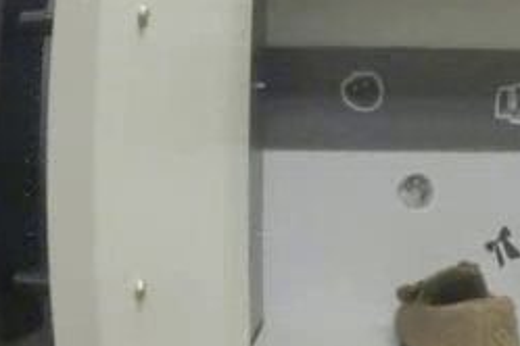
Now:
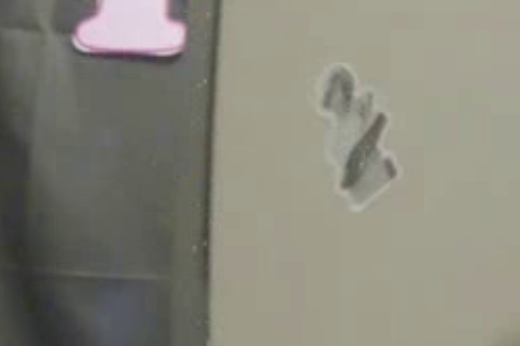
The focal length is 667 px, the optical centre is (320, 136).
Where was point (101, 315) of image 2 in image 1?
hidden
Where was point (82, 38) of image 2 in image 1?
out of view
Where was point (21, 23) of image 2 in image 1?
out of view
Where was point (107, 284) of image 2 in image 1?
hidden
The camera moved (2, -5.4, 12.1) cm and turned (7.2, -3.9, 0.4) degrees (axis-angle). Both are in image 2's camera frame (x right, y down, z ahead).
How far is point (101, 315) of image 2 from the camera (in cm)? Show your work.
Match in image 1: hidden, so can't triangulate
Depth by eye ≈ 95.1 cm
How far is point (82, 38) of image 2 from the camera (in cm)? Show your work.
Match in image 1: out of view, so can't triangulate
Depth by eye ≈ 109.0 cm
